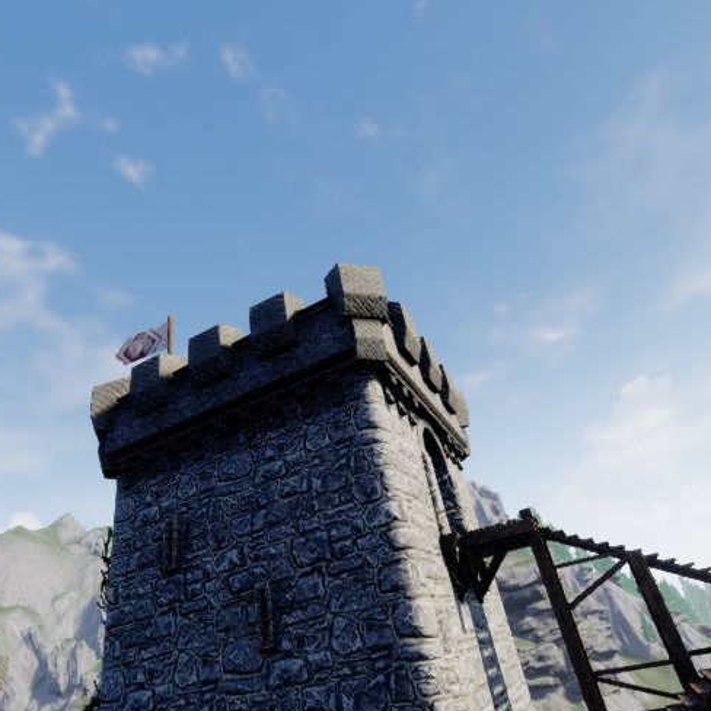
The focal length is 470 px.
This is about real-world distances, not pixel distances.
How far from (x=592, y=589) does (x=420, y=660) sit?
5776 millimetres

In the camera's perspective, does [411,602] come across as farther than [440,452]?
No

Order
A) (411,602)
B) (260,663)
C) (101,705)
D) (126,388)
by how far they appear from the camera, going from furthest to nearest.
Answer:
(126,388), (101,705), (260,663), (411,602)

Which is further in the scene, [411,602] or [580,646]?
[580,646]

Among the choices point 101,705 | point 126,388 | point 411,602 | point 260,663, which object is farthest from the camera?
point 126,388

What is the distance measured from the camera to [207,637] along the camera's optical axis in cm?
1150

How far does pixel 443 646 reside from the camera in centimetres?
978

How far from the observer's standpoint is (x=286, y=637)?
10.6 m

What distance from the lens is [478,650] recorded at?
12049 millimetres

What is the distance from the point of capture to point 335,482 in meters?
11.9

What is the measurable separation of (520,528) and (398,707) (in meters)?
5.52

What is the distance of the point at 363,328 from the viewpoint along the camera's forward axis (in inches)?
519

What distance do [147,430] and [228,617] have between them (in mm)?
6725

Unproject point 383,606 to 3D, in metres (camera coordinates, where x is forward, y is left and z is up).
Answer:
(9.96, -0.63, -5.66)

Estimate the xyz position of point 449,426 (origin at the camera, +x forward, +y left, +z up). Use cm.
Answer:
(1859, -377, -297)

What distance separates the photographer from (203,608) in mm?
11932

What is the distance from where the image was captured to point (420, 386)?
637 inches

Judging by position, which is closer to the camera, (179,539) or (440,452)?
(179,539)

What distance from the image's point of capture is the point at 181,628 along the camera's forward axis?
11.9 m

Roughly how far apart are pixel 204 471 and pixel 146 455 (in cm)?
242

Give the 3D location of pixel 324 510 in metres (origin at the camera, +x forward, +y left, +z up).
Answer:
(11.68, 0.81, -4.06)

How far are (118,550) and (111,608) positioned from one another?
1675 mm

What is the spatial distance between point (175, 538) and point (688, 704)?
1295 cm
